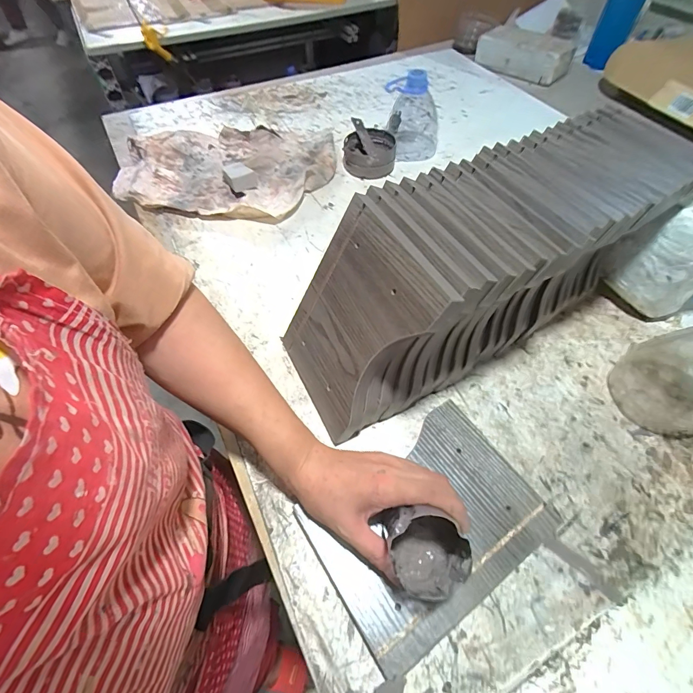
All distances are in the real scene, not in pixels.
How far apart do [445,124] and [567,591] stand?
83.3cm

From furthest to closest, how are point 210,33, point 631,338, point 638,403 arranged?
point 210,33 → point 631,338 → point 638,403

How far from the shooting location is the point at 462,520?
274mm

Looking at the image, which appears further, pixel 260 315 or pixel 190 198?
pixel 190 198

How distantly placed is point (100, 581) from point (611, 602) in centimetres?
37.6

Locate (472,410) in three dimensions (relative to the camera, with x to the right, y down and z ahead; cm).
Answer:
(13.8, 7.0, 40.4)

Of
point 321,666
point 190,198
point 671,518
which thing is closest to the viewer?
point 321,666

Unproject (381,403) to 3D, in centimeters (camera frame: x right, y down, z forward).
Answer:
(3.5, 5.7, 37.4)

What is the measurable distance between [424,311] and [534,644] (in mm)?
275

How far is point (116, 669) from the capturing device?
0.16 metres

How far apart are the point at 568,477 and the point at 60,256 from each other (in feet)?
1.43

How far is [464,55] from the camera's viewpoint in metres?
0.98

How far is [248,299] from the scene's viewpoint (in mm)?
493

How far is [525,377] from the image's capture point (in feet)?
1.41

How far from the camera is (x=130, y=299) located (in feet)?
0.83

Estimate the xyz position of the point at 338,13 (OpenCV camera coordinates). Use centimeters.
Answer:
(-3.4, -133.4, 149.0)

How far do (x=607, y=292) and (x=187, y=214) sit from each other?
62.9cm

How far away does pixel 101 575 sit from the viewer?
0.14 metres

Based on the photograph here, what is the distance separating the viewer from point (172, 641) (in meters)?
0.19

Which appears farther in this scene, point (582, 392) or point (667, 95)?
point (667, 95)

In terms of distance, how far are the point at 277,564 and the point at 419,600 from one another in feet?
0.40

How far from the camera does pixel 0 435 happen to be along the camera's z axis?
0.447ft
